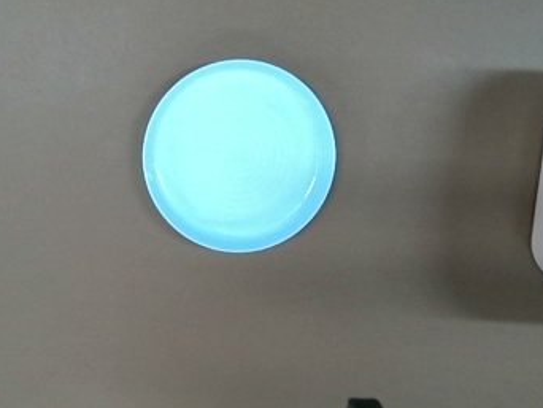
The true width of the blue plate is 0.186 m.
